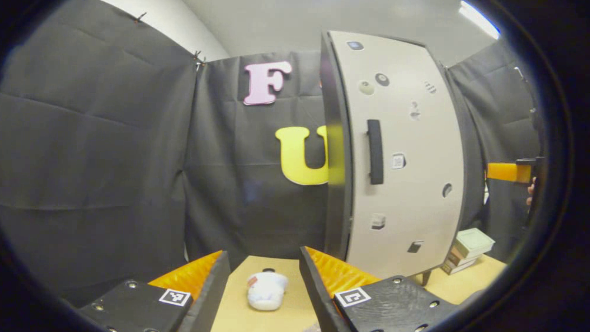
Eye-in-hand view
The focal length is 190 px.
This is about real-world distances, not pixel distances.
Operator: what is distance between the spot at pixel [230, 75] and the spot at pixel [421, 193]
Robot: About 1266 mm
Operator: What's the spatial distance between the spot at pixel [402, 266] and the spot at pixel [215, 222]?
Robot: About 907 mm
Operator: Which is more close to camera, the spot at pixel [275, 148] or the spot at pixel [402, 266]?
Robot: The spot at pixel [402, 266]
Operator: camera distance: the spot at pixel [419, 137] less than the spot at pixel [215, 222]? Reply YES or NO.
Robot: YES
